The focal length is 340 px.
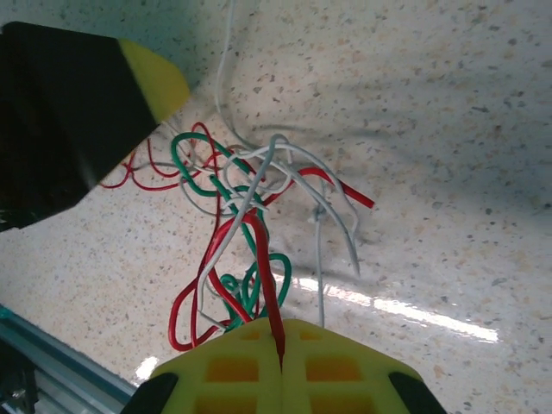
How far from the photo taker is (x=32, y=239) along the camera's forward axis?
31.6 cm

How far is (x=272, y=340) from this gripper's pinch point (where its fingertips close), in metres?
0.017

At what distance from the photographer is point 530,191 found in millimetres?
118

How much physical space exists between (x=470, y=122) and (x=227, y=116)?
113 millimetres

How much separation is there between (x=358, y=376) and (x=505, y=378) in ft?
0.356

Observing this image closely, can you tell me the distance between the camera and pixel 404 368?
0.065 metres

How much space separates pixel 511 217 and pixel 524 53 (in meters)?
0.057

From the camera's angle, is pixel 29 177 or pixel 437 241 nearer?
pixel 29 177

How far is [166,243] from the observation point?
221mm

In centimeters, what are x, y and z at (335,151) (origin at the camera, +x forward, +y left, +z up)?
(15.2, -2.6, 2.7)

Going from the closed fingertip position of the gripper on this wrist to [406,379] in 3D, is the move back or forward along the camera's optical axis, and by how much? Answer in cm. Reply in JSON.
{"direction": "back", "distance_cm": 3.2}

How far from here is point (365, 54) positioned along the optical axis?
0.450ft

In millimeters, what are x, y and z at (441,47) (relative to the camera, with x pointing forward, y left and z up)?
(123, -60, 60)

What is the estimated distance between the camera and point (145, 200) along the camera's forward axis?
22.3 cm

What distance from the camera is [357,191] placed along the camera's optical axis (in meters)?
0.150

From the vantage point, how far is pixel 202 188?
0.642 ft

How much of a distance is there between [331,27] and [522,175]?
3.71 inches

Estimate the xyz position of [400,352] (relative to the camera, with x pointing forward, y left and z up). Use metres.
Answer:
(0.154, -0.057, -0.065)

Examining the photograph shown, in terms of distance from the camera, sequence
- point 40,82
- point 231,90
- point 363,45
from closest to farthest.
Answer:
point 40,82, point 363,45, point 231,90

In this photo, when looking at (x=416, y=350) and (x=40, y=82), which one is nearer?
(x=40, y=82)

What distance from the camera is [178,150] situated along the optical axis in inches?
7.83

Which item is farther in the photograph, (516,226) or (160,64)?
(160,64)

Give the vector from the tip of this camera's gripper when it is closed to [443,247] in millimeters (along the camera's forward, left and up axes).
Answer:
(43, -66, 20)

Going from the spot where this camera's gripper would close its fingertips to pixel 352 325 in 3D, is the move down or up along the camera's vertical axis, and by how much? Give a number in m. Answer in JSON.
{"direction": "down", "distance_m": 0.021}

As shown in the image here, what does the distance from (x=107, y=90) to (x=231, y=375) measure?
11.0cm

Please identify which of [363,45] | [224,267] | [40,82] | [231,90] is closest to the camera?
[40,82]
